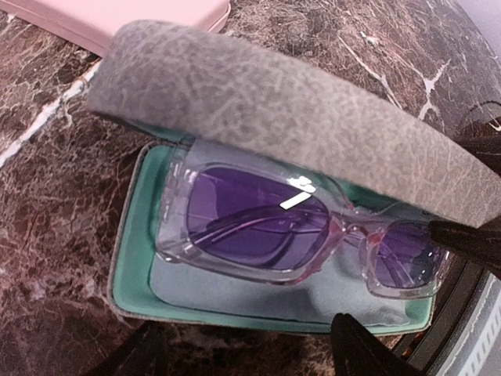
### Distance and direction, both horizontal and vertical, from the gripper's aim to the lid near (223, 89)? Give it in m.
0.005 metres to the left, then 0.085 metres up

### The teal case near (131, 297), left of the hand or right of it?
left

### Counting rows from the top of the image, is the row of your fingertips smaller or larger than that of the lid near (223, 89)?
larger

